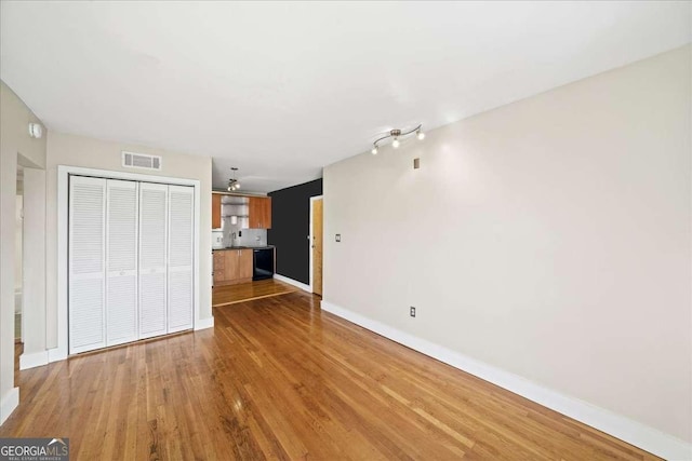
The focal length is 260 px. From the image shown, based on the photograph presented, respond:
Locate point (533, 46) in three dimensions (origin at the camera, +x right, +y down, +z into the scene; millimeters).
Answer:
(1143, -1120, 1557)

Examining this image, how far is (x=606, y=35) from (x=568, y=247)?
4.52ft

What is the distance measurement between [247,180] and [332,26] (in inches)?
195

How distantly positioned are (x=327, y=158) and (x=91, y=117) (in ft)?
8.67

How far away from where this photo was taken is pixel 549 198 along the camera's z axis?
2.06m

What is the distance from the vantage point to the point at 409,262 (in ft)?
10.3

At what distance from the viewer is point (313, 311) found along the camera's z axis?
4430mm

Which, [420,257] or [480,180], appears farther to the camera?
[420,257]

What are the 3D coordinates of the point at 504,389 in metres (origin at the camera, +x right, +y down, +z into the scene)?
(1.42, 1.43, 2.30)

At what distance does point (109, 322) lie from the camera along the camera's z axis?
3107mm

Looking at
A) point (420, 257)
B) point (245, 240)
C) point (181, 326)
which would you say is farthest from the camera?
point (245, 240)

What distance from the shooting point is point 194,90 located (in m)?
2.01

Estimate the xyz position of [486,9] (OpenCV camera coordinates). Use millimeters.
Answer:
(703, -1113, 1283)

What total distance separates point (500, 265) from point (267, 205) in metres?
5.93

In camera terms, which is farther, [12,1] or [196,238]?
[196,238]

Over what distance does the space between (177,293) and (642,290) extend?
4717 millimetres

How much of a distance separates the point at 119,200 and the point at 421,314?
393 cm

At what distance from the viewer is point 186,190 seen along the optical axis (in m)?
3.60

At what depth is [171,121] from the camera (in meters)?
2.58

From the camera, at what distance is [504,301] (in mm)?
2324

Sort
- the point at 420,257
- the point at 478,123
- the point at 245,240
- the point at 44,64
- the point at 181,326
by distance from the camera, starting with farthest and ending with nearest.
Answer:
1. the point at 245,240
2. the point at 181,326
3. the point at 420,257
4. the point at 478,123
5. the point at 44,64

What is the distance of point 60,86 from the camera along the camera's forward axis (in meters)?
1.97

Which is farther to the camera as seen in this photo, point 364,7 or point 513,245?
point 513,245
